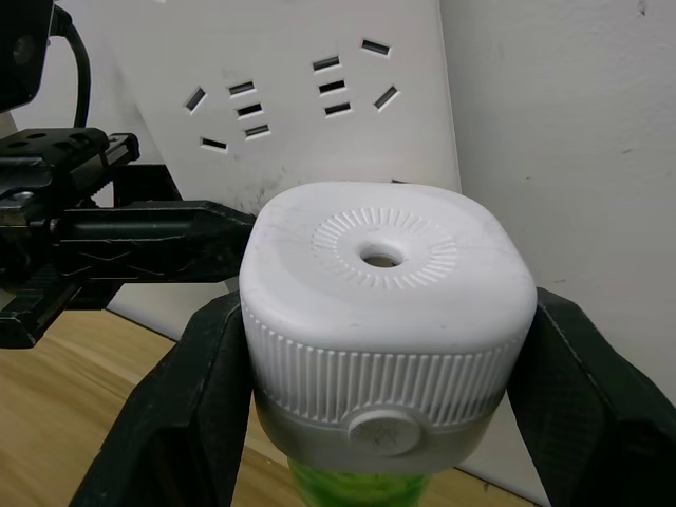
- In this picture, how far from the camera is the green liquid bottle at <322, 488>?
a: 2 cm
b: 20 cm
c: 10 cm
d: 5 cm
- c
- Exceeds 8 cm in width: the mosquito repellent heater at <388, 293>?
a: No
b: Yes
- a
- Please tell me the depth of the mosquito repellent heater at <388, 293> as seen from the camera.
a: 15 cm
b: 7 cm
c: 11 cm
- b
